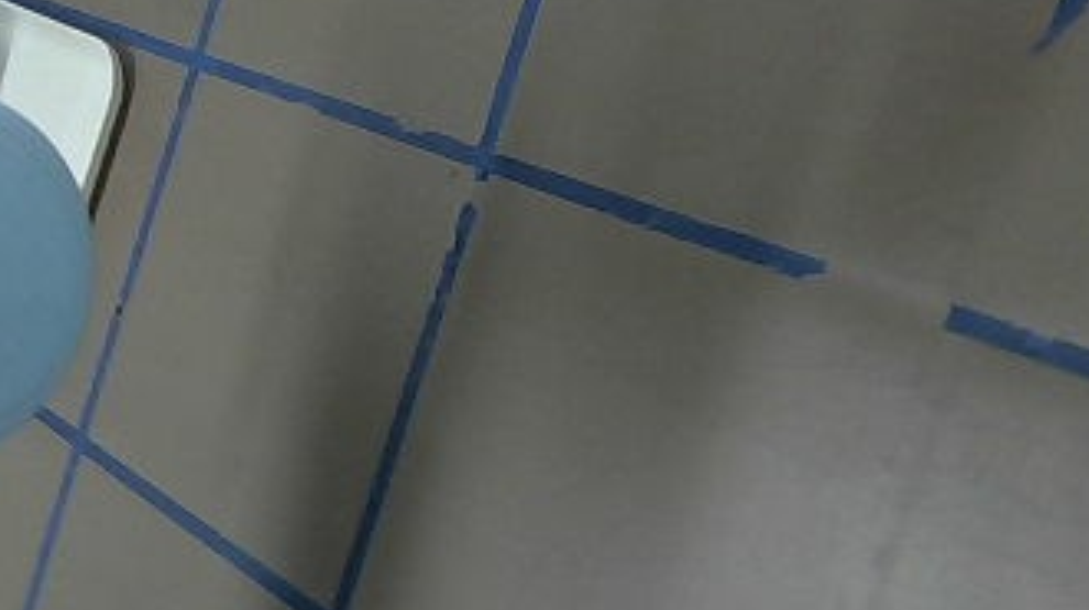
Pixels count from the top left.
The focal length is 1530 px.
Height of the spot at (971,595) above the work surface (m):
0.000
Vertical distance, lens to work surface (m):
0.537
